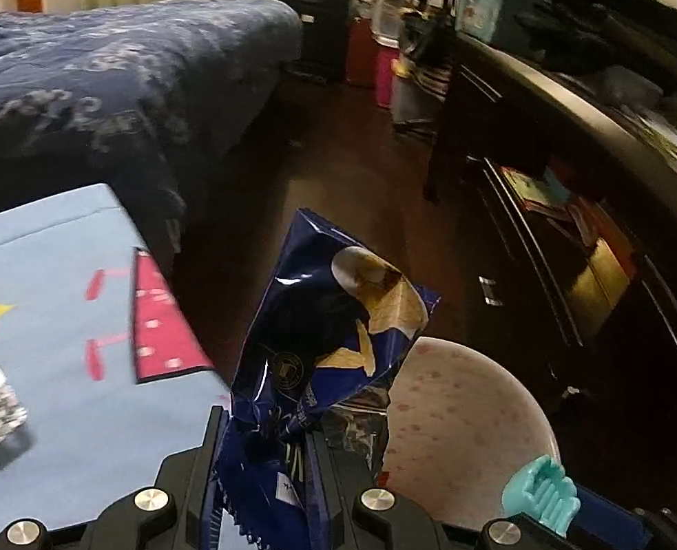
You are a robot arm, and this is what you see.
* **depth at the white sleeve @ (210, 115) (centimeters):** White sleeve not visible
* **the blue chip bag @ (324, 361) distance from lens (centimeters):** 11.4
